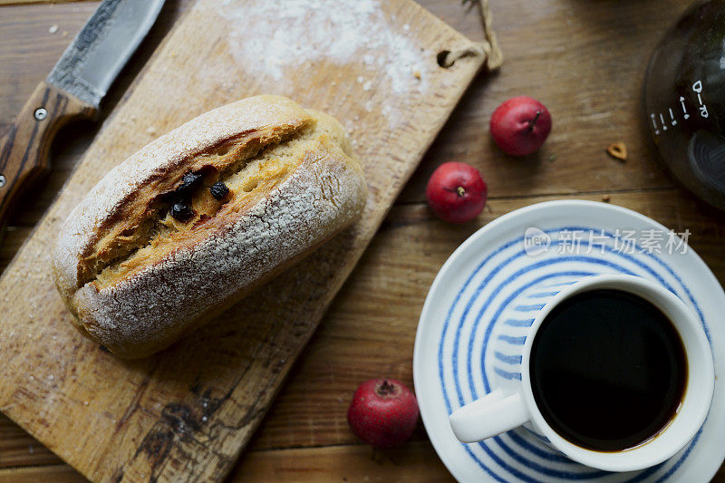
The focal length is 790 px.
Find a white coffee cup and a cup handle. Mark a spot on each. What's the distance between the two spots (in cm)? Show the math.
White coffee cup: pixel (521, 394), depth ≈ 32.7 cm
Cup handle: pixel (488, 416), depth ≈ 32.1 cm
Offset across the image ≈ 1.6 cm
Depth offset = 32.7 - 32.1 = 0.6 cm
Total distance = sqrt(offset across the image^2 + depth offset^2) = sqrt(1.6^2 + 0.6^2) = 1.7 cm
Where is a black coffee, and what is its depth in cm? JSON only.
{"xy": [607, 371], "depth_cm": 35.2}
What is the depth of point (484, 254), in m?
0.386
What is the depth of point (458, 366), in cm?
38.7
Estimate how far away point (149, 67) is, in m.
0.418
